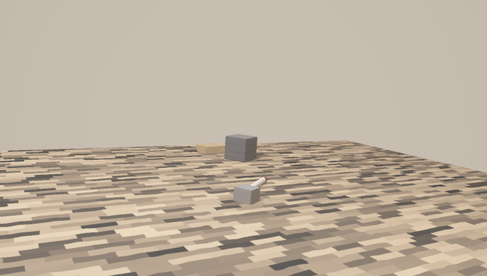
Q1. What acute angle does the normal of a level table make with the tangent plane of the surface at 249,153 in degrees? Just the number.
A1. 0

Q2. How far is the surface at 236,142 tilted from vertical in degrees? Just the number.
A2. 0

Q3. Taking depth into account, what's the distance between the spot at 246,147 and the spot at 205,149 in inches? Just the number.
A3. 4

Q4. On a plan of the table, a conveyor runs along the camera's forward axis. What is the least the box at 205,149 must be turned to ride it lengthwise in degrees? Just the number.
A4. 51

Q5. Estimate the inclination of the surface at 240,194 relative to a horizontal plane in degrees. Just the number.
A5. 90

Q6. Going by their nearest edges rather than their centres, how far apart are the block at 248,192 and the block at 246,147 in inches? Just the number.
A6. 10

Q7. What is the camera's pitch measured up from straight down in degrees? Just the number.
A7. 82

